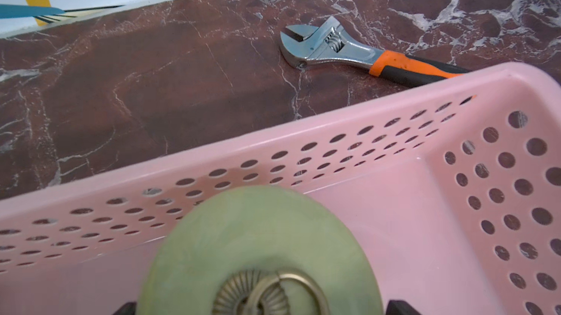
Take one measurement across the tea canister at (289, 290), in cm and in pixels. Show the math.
True span ≈ 7.6 cm
Opposite edges: (141, 290), (379, 290)
Apparent span = 379 - 141 = 238 px
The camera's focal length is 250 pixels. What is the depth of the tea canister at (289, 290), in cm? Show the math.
Depth = focal length * true span / apparent span = 250 * 7.6 / 238 = 8.0 cm
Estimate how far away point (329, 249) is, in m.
0.083
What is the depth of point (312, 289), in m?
0.074
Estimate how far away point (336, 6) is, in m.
0.249
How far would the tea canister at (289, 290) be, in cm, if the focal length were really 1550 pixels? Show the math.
Depth = focal length * true span / apparent span = 1550 * 7.6 / 238 = 49.5 cm
